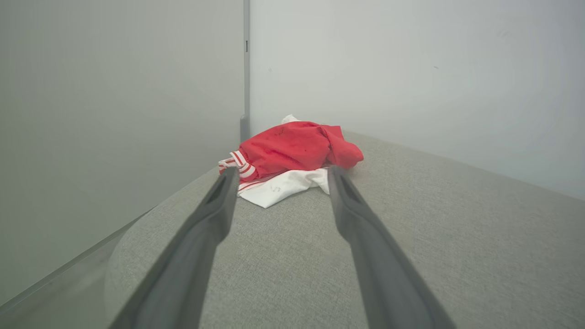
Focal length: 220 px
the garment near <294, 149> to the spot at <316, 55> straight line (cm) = 49.7
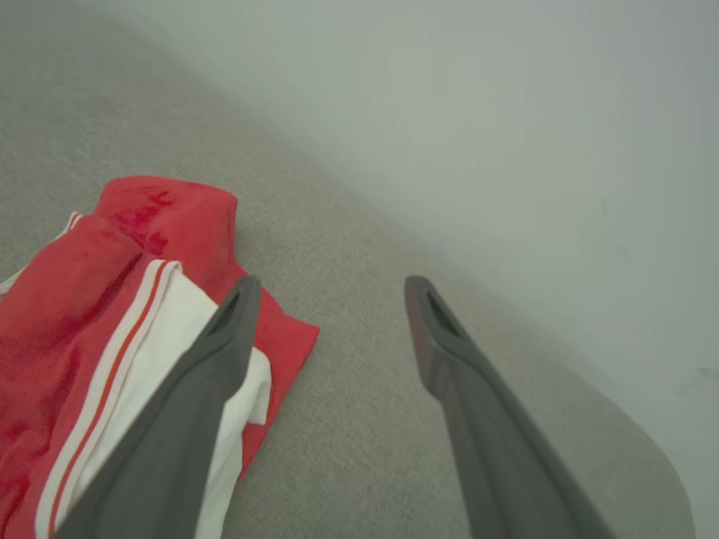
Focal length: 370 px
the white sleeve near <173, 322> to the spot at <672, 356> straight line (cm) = 58.0
